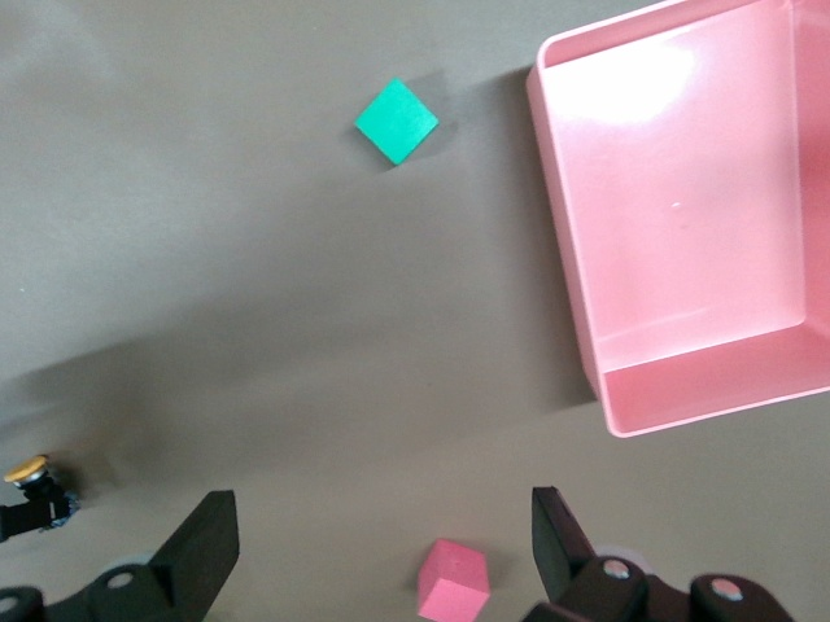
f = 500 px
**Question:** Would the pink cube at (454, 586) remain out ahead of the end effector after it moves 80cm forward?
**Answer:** no

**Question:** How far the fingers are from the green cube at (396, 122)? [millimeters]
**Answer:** 316mm

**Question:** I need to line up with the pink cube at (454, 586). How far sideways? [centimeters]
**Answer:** right: 5cm

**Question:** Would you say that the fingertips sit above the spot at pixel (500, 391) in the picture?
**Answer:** no

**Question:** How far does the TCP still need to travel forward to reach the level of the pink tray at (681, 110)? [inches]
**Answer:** 12in

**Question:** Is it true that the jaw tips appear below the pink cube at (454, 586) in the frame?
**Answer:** no

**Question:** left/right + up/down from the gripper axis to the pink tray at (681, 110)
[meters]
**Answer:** right: 0.24m / up: 0.20m

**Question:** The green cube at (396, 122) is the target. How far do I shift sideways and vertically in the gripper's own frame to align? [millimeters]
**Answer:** left: 4mm / up: 183mm

